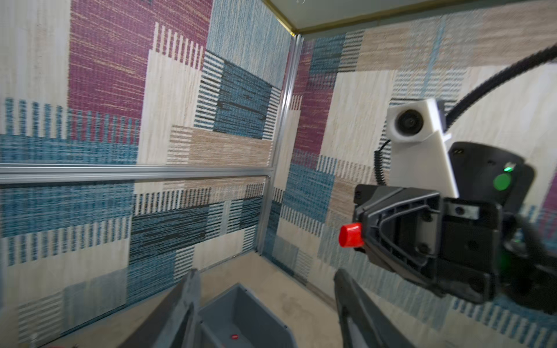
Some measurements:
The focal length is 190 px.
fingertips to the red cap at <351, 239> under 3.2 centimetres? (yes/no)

no

